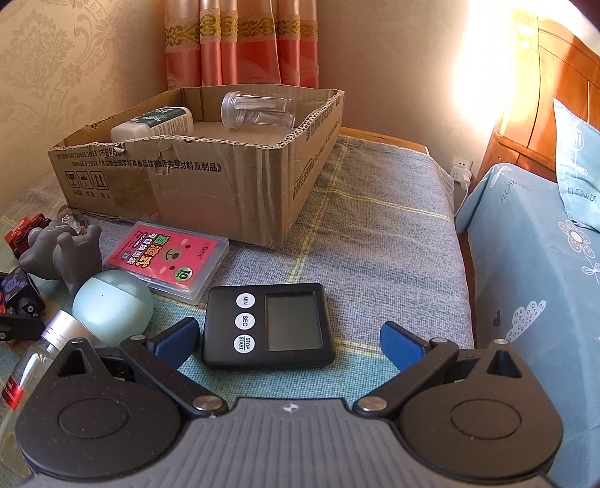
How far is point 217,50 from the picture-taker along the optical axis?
0.443m

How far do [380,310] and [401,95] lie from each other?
99.6 cm

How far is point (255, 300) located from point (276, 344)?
30 millimetres

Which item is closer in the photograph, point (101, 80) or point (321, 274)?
point (321, 274)

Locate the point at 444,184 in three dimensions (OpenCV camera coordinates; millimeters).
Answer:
(203, -97, 319)

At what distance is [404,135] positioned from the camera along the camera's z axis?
0.946 m

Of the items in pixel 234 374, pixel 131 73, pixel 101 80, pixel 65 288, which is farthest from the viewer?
pixel 131 73

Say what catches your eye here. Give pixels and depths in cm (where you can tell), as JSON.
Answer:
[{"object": "blue bed", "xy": [536, 282]}, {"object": "pale blue ball", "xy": [113, 304], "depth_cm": 13.4}, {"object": "black digital timer", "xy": [268, 327], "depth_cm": 14.5}]

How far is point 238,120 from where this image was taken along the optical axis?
335mm

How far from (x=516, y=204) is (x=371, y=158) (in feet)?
1.751

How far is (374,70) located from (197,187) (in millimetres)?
973

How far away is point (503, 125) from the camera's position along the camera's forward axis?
24.70 inches

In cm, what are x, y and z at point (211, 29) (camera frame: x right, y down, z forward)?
(-15.6, -45.3, 40.0)

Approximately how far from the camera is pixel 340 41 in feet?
2.532

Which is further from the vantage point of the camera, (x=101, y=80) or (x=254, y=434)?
(x=101, y=80)

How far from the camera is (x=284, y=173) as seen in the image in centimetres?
15.6

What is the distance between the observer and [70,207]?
23.3cm

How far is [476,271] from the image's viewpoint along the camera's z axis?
2.316 feet
